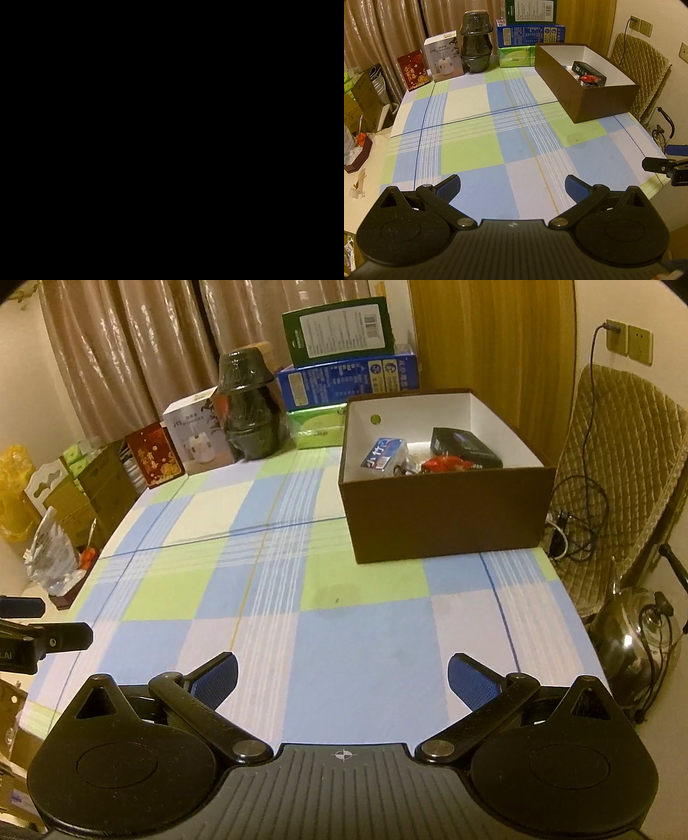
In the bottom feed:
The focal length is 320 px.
1. Tell me how far it is between the blue-and-white packet @ column 384, row 452 and the black box @ column 467, row 447.
A) 7 cm B) 10 cm C) 5 cm D) 14 cm
D
2. Which sits further from the lens, the black box @ column 467, row 447 or the brown cardboard box @ column 448, row 512?
A) the brown cardboard box B) the black box
B
3. If you measured from the camera, would the surface at column 463, row 692 or the surface at column 253, row 614 be closer?
A) the surface at column 463, row 692 B) the surface at column 253, row 614
A
